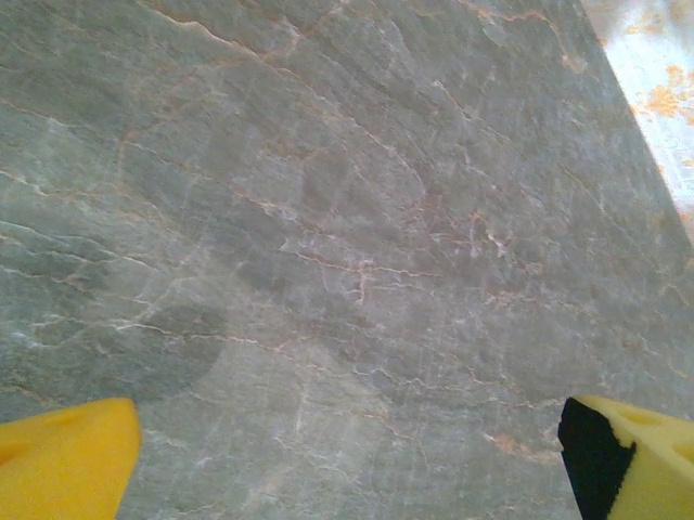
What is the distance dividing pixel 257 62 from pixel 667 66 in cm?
34.3

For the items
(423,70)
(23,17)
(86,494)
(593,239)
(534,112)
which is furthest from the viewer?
(593,239)

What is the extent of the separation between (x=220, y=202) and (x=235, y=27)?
0.075 m

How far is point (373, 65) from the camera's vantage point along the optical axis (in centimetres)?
21.8

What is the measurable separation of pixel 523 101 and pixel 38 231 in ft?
0.938

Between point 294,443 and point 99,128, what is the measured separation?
150 mm

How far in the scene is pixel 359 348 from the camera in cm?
21.1

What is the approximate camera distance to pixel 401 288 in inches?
8.92

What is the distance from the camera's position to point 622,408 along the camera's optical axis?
0.078m

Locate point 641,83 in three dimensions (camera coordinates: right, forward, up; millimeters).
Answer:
(254, 358, 150)

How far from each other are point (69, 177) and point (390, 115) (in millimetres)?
151

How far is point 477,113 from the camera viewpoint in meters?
0.262

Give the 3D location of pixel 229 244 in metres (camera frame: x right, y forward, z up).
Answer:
(-0.046, 0.176, 0.007)

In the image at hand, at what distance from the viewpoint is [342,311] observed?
20.6 centimetres

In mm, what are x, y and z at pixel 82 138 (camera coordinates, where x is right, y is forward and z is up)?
(-90, 148, 43)

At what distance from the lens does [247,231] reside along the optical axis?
18.0cm

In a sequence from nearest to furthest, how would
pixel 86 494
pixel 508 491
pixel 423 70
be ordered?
pixel 86 494 → pixel 423 70 → pixel 508 491

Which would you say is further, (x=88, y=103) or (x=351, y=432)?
(x=351, y=432)

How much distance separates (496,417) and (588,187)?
0.641ft

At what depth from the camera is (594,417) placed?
78 mm

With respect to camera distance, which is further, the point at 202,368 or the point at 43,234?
the point at 202,368

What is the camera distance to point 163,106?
0.162 m
